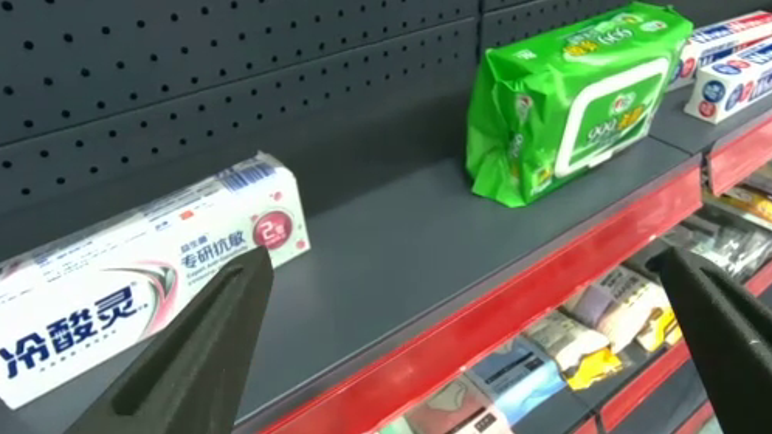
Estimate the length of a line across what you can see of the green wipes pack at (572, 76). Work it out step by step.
Actual size ~ 10.8 cm
Opposite edges: (557, 29), (600, 162)
Size in the image = sqrt((600 - 557)**2 + (162 - 29)**2) = 140 px
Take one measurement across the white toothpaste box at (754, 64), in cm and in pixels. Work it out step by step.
Actual size ~ 5.4 cm
Opposite edges: (746, 48), (770, 92)
Size in the image = sqrt((770 - 746)**2 + (92 - 48)**2) = 50 px
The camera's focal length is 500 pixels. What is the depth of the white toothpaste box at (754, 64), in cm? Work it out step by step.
Distance = focal length * actual size / size in the image = 500 * 5.4 / 50 = 54.0 cm
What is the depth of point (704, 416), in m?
1.19
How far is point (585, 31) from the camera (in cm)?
38.7
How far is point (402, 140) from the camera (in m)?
0.49
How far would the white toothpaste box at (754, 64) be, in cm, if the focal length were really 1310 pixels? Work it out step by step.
Distance = focal length * actual size / size in the image = 1310 * 5.4 / 50 = 141.5 cm
